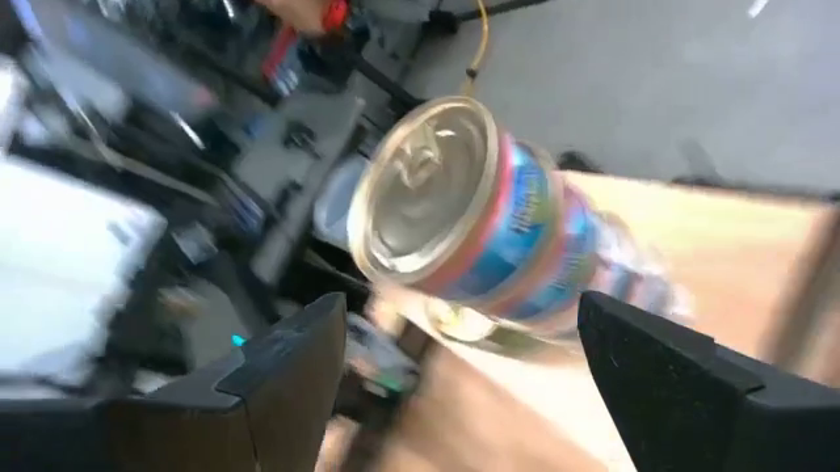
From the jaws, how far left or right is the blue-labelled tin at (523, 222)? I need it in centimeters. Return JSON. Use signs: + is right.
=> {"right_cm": 2.7}
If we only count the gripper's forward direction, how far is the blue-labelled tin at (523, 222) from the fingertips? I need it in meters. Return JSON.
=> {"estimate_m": 0.069}
